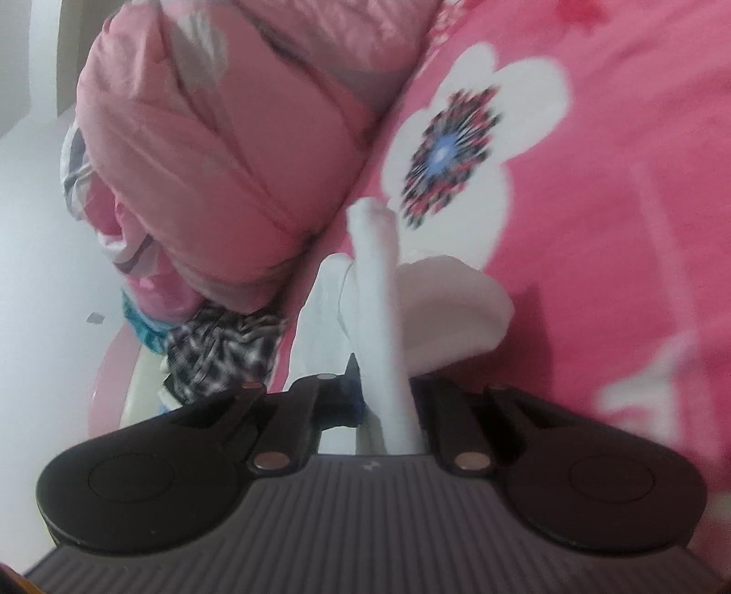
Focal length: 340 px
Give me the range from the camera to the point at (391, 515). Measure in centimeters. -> 4.5
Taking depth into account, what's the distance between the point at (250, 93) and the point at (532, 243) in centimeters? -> 36.5
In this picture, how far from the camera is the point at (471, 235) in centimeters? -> 20.2
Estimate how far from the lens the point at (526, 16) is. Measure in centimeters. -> 20.5
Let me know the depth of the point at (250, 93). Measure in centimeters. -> 34.8
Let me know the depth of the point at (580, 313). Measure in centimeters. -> 11.9
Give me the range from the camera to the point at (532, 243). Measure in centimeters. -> 15.6
